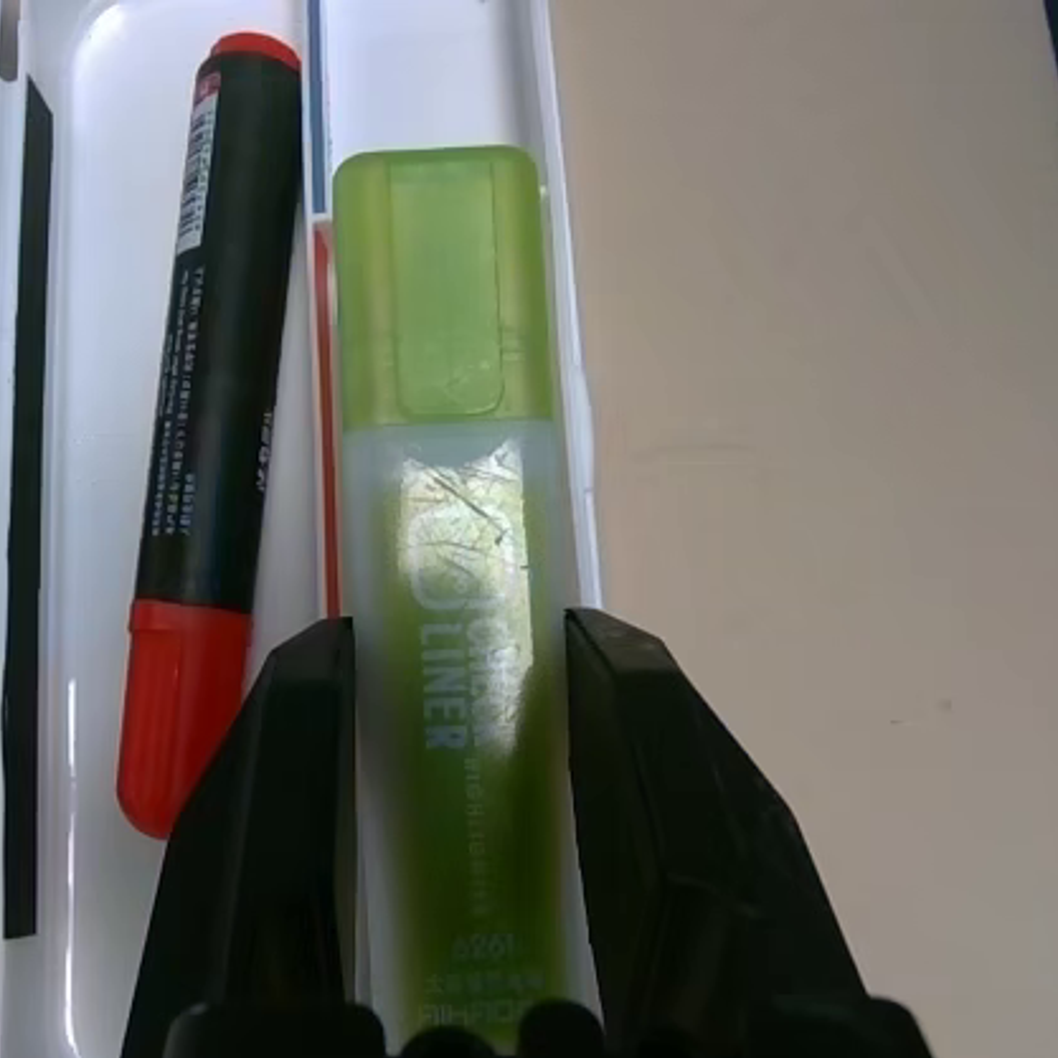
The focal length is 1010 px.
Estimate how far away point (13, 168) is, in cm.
15.7
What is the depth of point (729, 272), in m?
0.154
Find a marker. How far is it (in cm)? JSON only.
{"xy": [239, 196], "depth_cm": 14.7}
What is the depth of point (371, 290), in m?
0.137
